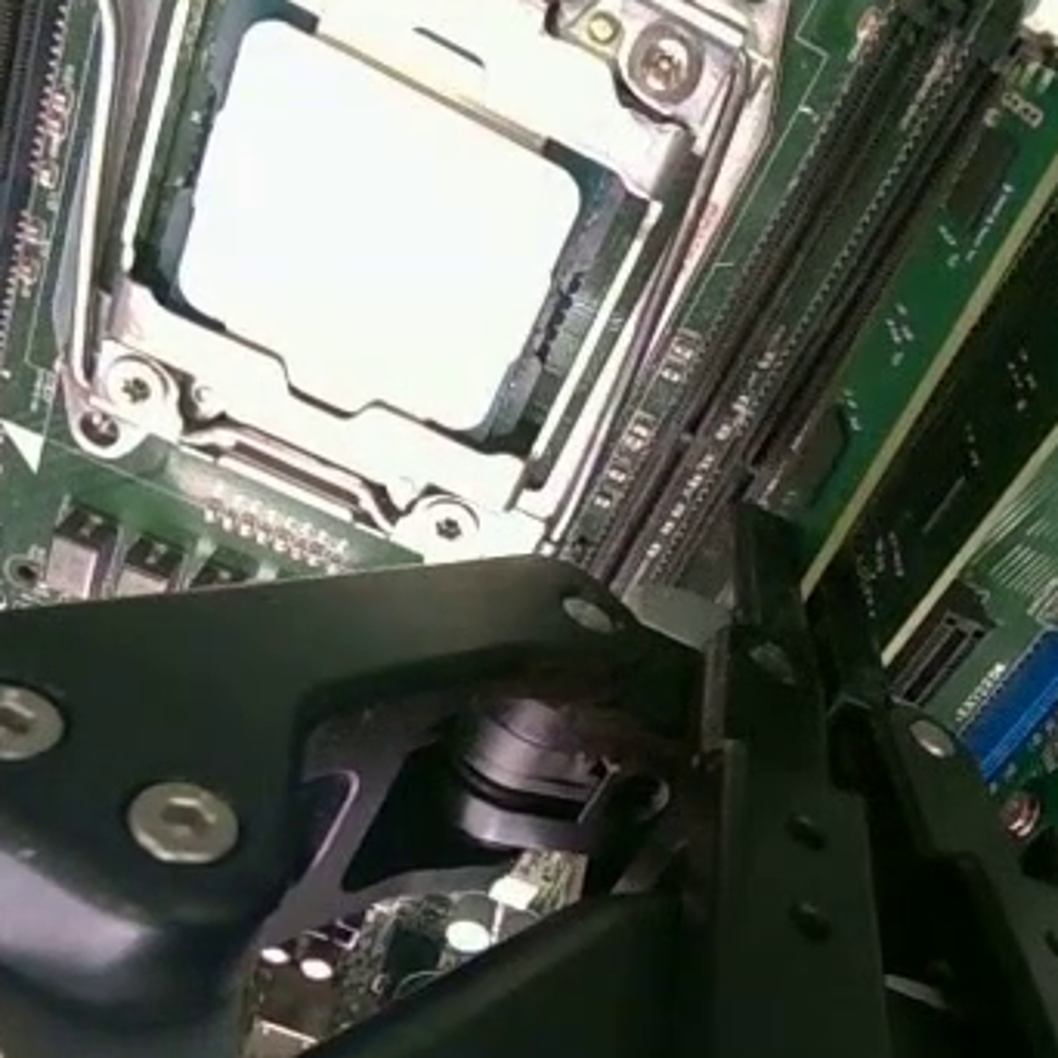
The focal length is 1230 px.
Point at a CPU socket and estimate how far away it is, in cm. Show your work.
Location: (431, 165)
Edges: (110, 158), (702, 260)
Apparent size = √((702 − 110)² + (260 − 158)²) = 601 px
Physical size ≈ 7.5 cm
Distance from the camera = focal length × physical size ÷ apparent size = 1230 × 7.5 ÷ 601 = 15.3 cm
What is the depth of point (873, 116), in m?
0.146
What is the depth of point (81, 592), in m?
0.186
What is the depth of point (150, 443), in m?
0.177
